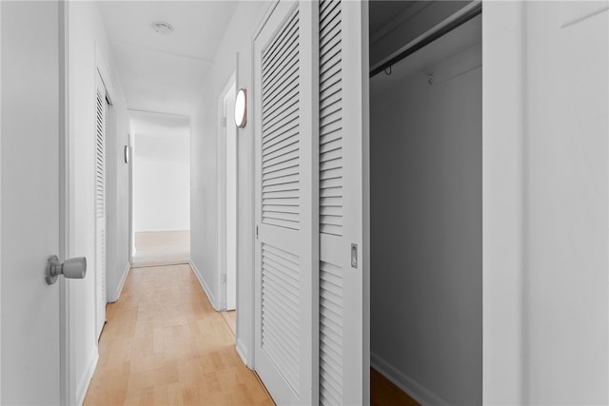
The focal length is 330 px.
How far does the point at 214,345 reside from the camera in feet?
7.95

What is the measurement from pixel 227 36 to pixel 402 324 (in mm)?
2550

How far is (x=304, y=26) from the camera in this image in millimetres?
1305

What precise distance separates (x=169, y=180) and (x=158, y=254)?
14.7 feet

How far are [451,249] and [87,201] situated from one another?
2062 mm

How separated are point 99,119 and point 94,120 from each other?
596 mm

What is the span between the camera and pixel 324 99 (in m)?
1.22

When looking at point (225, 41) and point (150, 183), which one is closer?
point (225, 41)

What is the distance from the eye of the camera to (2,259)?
56cm

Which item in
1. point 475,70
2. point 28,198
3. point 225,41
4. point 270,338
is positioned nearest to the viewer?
point 28,198

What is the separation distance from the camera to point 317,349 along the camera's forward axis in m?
1.25

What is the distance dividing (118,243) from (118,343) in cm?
158

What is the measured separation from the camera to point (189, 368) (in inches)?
82.1

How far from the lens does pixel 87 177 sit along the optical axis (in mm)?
1970

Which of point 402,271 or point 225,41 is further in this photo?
point 225,41

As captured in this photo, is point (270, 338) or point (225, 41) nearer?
point (270, 338)

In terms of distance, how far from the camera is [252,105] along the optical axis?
199cm

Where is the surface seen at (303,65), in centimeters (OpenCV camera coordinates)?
(-1, -55, 132)

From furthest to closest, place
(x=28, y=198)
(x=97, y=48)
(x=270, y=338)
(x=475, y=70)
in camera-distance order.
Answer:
1. (x=97, y=48)
2. (x=270, y=338)
3. (x=475, y=70)
4. (x=28, y=198)

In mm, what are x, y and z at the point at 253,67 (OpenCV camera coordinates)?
(-304, -806, 1977)

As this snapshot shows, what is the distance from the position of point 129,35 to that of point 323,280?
9.30 ft

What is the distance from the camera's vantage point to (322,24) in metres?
1.23

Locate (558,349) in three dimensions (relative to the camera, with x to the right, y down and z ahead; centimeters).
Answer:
(38, 22, 49)
